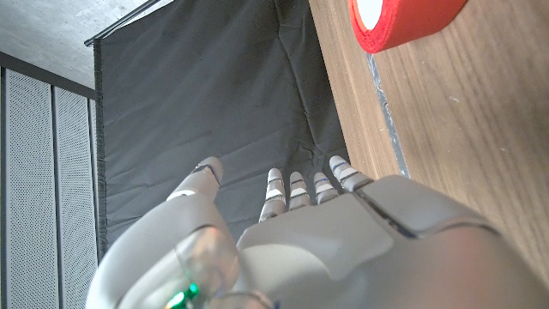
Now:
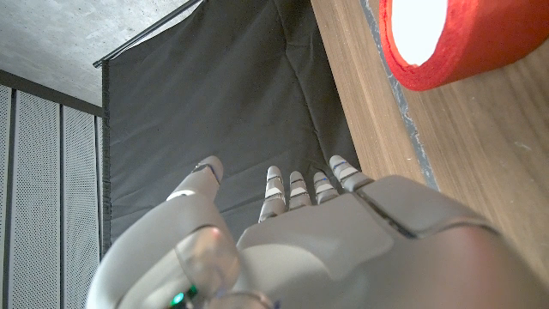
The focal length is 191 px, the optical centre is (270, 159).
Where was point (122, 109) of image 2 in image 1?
[115, 89]
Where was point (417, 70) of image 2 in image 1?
[372, 33]
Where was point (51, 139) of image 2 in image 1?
[44, 120]
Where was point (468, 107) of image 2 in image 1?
[420, 71]
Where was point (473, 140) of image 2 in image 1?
[424, 101]
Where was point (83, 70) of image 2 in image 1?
[74, 50]
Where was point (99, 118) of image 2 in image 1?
[91, 99]
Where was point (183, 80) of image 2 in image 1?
[176, 60]
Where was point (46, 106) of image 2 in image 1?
[37, 86]
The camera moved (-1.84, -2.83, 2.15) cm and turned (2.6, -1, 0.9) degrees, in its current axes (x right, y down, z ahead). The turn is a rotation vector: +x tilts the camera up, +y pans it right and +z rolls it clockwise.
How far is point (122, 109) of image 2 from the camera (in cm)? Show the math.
Match in image 1: (115, 89)
Lens distortion: small
Corrected for the turn = (115, 89) rotated by (-2.6, 1, -0.9) degrees = (122, 102)
Shift in y = 102 − 109 = -7 px, too small to triangulate
Depth by eye ≈ 74.1 cm
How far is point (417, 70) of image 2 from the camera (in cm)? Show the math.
Match in image 1: (372, 33)
Lens distortion: small, but non-square pixels can throw off triangulation
Depth by eye ≈ 12.6 cm
